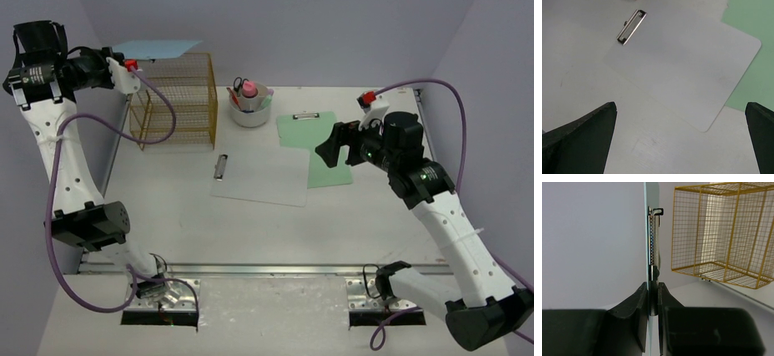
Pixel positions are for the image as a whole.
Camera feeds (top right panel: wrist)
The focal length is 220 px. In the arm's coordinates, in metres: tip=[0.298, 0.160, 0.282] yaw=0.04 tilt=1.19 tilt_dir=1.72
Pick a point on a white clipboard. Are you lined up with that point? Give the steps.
White clipboard: pixel (686, 64)
Going straight down, the gripper lands at: (726, 135)
Error right in the picture ≈ -0.073 m
Error up in the picture ≈ 0.150 m
Picture right, in the arm's axes = (cos(yaw), sin(yaw)) = (cos(0.04), sin(0.04)) = (0.999, 0.040)
Picture up, in the arm's axes = (-sin(yaw), cos(yaw)) = (-0.040, 0.999)
Move = error right * picture right + error up * picture up = -0.073 * (0.999, 0.040) + 0.150 * (-0.040, 0.999) = (-0.079, 0.147) m
Goal = tip + move = (0.298, 0.160) + (-0.079, 0.147) = (0.219, 0.307) m
Distance to move = sqrt((-0.079)^2 + 0.147^2) = 0.167 m
Lined up (within 0.02 m)? 0.167 >= 0.02, so no
